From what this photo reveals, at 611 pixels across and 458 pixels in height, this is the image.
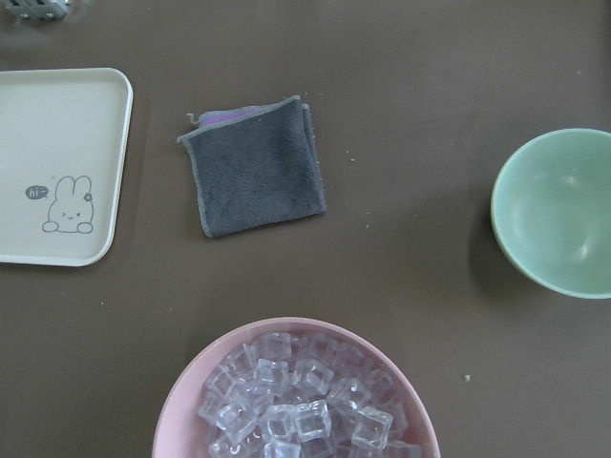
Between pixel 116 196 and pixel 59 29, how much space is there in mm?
232

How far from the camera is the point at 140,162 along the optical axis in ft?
1.544

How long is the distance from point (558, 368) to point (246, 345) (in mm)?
260

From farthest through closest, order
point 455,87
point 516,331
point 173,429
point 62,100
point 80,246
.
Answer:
point 62,100, point 80,246, point 455,87, point 516,331, point 173,429

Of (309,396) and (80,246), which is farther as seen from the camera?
(80,246)

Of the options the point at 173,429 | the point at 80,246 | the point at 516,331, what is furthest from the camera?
the point at 80,246

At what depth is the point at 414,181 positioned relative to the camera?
420mm

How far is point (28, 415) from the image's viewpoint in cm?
43.6

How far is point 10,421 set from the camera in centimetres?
43.8

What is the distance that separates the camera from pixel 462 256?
40.0 cm

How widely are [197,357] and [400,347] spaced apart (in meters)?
0.178

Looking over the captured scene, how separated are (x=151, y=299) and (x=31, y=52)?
0.337 m

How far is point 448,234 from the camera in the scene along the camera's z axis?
0.406 m

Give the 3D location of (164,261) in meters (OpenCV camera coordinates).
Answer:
(-0.143, 0.035, 0.445)

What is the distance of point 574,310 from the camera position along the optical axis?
376 mm

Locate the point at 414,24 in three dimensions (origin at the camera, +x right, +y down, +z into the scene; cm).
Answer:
(11.0, -20.8, 45.0)

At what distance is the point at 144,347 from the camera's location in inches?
16.99

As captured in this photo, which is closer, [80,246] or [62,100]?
[80,246]

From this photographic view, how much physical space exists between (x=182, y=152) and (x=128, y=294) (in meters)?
0.156

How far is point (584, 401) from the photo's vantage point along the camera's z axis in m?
0.361

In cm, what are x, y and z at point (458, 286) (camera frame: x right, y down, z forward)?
(13.6, 5.3, 39.5)

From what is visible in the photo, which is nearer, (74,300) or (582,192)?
(582,192)

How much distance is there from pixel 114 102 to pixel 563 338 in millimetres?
502
